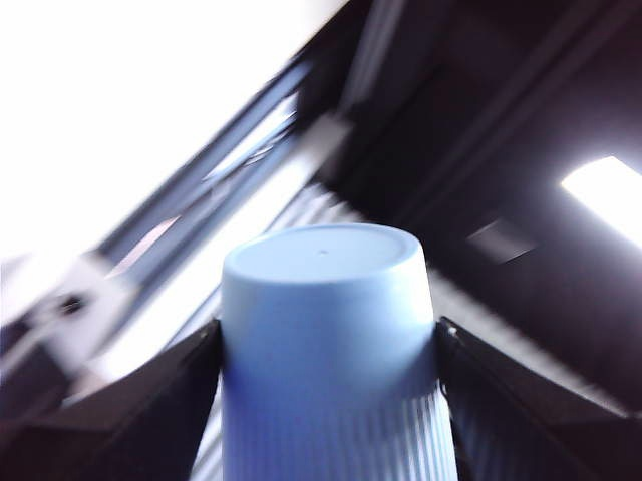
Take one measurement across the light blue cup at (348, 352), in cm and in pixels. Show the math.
Physical size ≈ 5.4 cm
Edge pixels: (225, 353), (434, 352)
Size in the image = √((434 - 225)² + (353 - 352)²) = 209 px
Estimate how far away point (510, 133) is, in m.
2.560
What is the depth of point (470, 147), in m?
2.813
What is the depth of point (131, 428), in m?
0.082
